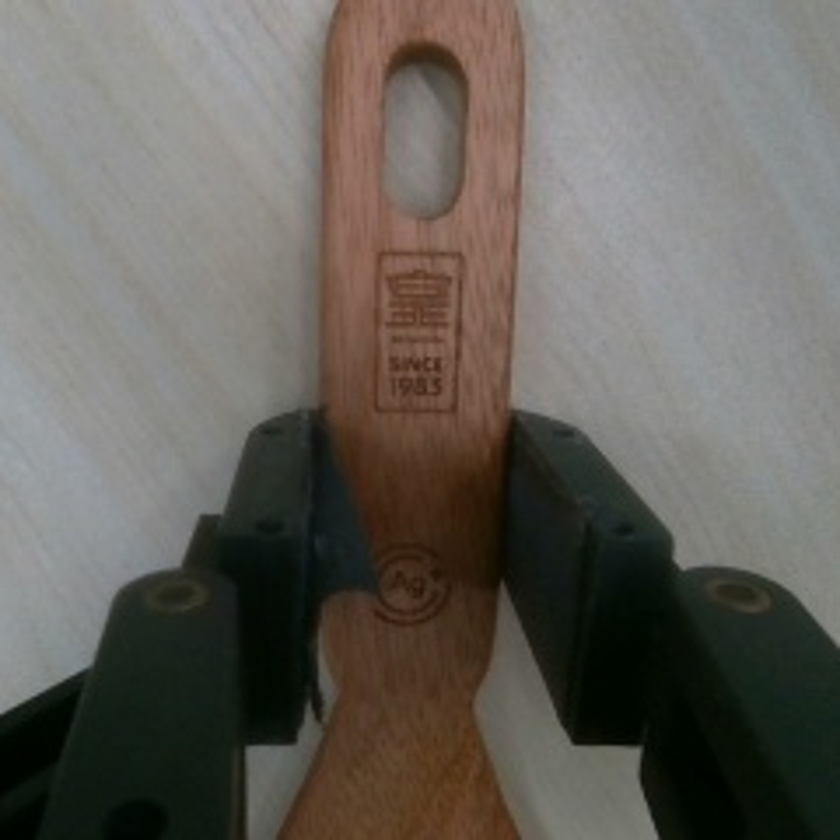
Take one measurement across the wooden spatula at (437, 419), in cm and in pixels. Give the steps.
Actual size ≈ 2.1 cm
Endpoints: (327, 418), (506, 420)
Size in the image = √((506 − 327)² + (420 − 418)²) = 179 px
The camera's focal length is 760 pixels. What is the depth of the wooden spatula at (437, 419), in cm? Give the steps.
Depth = focal length × actual size / size in the image = 760 × 2.1 / 179 = 8.9 cm
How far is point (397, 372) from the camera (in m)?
0.090
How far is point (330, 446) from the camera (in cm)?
9.2
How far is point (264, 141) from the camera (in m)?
0.103
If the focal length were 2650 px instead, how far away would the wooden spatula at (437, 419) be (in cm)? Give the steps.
Depth = focal length × actual size / size in the image = 2650 × 2.1 / 179 = 31.1 cm
